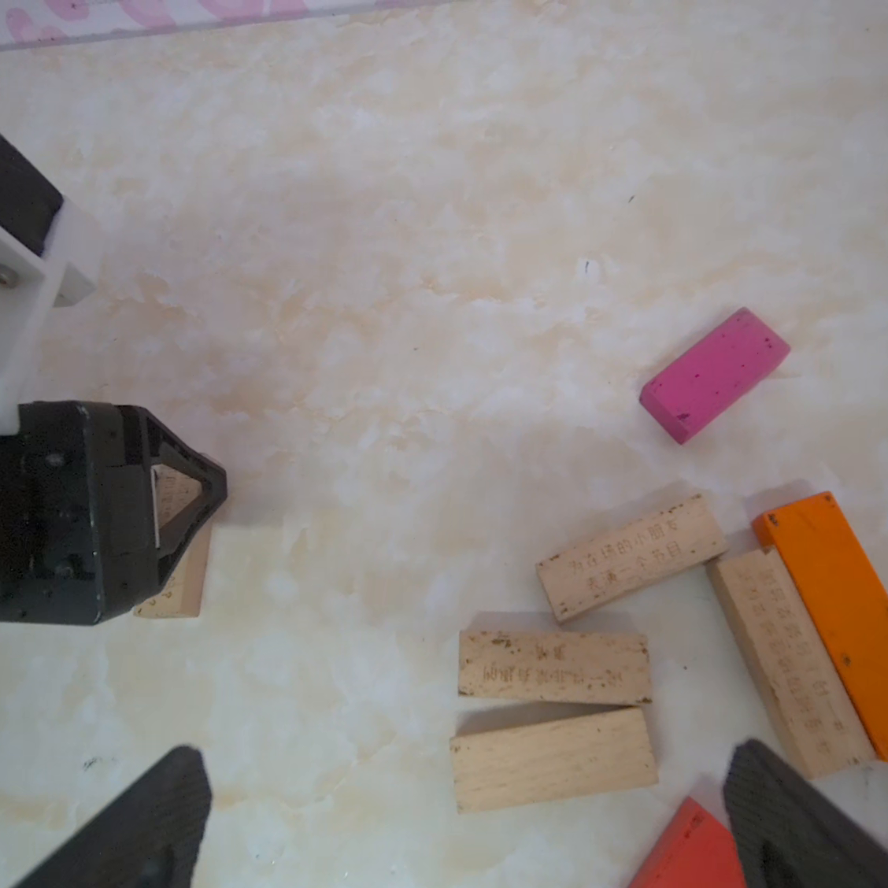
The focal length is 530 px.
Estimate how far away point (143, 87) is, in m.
0.399
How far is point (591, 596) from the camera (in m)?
0.217
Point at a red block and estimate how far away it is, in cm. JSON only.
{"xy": [682, 883], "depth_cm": 18.3}
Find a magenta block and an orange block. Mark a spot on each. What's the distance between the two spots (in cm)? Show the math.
Magenta block: at (713, 375), depth ≈ 23.8 cm
Orange block: at (859, 627), depth ≈ 19.8 cm
Offset across the image ≈ 10.1 cm
Depth offset = 23.8 - 19.8 = 4.0 cm
Straight-line distance = sqrt(offset across the image^2 + depth offset^2) = sqrt(10.1^2 + 4.0^2) = 10.9 cm
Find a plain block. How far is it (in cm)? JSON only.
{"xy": [556, 757], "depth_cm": 20.1}
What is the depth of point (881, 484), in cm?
22.6
